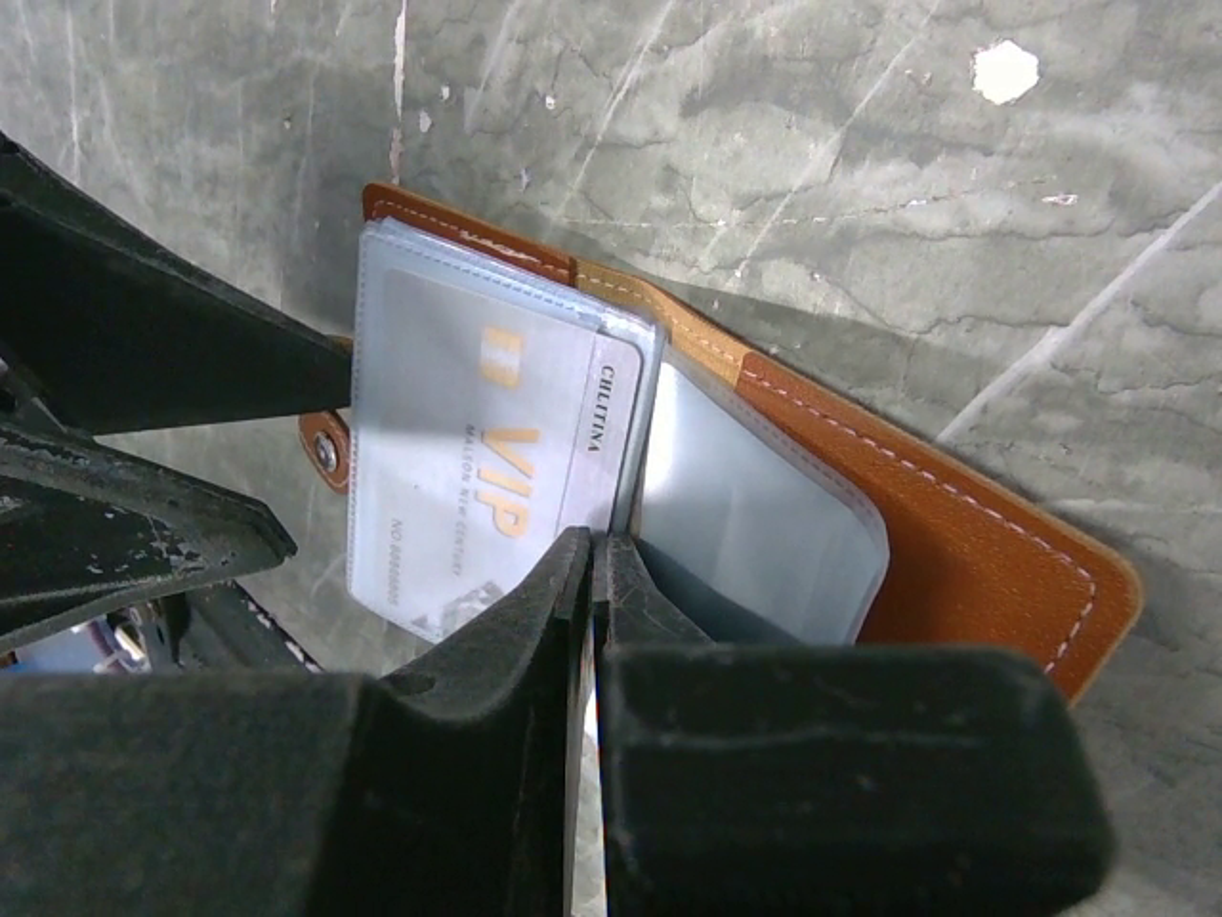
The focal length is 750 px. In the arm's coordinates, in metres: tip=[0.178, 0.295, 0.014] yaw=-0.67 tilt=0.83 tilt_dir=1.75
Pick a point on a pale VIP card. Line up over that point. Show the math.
Pale VIP card: pixel (489, 421)
Where the gripper would land: (628, 527)
Error right in the picture: about -0.021 m
Error up in the picture: about 0.022 m
Picture right, in the arm's axes = (cos(yaw), sin(yaw)) = (cos(-0.67), sin(-0.67)) = (0.784, -0.621)
Picture up, in the arm's axes = (-sin(yaw), cos(yaw)) = (0.621, 0.784)
Move = error right * picture right + error up * picture up = -0.021 * (0.784, -0.621) + 0.022 * (0.621, 0.784) = (-0.003, 0.030) m
Target = tip + move = (0.178, 0.295) + (-0.003, 0.030) = (0.175, 0.325) m
Length of the move = sqrt((-0.003)^2 + 0.030^2) = 0.030 m
Lined up already (within 0.02 m)? 0.030 >= 0.02, so no
